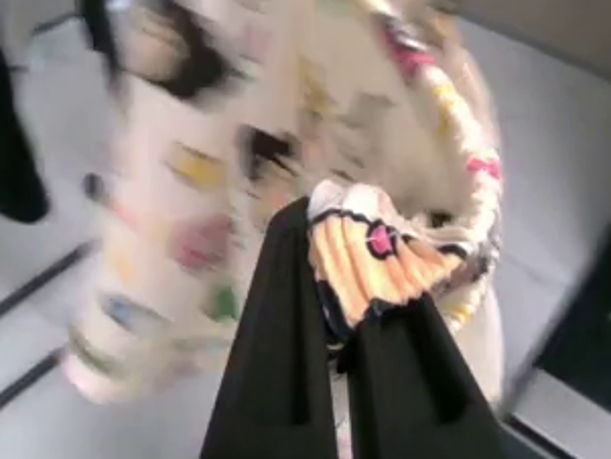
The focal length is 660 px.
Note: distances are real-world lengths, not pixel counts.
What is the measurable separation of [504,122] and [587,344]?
999 mm

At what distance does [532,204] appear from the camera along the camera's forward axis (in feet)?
4.26

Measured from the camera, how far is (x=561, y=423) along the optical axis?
1.663 ft

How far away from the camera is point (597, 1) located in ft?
4.86

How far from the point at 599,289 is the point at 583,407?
0.386ft

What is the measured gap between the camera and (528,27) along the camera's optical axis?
1.61 metres

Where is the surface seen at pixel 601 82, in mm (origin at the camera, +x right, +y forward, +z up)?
(670, 1544, 333)

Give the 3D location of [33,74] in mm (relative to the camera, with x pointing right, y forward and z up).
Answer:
(-619, 1478, 353)

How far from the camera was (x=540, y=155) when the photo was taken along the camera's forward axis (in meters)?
1.39

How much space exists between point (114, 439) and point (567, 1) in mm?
1319

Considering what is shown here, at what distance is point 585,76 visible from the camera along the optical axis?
1557 mm

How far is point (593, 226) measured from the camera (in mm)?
1278

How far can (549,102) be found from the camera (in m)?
1.49

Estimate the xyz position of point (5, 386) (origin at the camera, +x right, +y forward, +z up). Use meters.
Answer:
(-0.472, 1.012, -0.248)

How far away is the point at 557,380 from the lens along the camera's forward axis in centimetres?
52.8
